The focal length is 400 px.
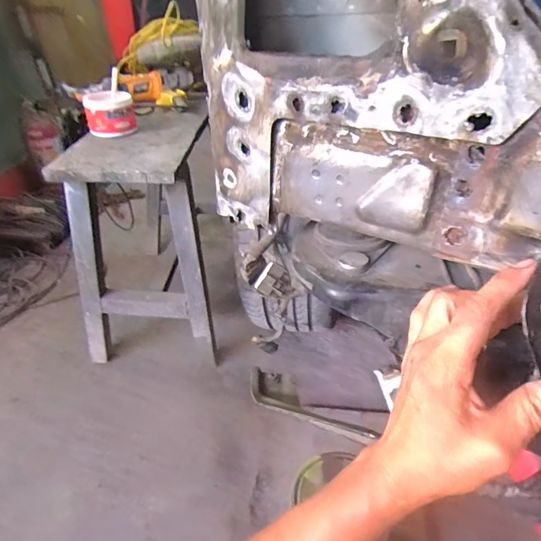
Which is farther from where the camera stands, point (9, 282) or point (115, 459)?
point (9, 282)

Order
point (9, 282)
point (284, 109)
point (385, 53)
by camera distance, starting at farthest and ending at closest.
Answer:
point (9, 282)
point (284, 109)
point (385, 53)

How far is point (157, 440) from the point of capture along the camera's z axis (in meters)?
0.988

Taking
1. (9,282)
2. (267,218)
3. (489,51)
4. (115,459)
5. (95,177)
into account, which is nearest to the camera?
(489,51)

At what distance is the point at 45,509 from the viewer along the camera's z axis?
0.841m

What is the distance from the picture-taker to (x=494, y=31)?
229 mm

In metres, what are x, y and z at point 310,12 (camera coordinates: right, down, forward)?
(0.039, -0.251, 0.388)

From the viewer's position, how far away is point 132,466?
926 millimetres

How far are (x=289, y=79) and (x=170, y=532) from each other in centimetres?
94.1

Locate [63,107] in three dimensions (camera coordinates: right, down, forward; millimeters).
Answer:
(-1017, -800, 1962)

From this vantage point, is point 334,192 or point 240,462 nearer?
point 334,192

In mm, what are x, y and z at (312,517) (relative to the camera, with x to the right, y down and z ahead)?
(29, 173, 279)

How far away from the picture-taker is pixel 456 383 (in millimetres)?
238

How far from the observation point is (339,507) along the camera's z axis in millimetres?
273

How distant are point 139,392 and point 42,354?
13.13 inches

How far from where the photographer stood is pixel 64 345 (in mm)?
1213

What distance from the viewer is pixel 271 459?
977 mm

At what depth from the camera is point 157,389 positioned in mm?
1115

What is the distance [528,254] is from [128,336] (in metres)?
1.197

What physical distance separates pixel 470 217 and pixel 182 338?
42.97 inches

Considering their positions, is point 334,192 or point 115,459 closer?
point 334,192

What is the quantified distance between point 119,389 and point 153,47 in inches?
38.06

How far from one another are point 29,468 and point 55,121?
63.87 inches
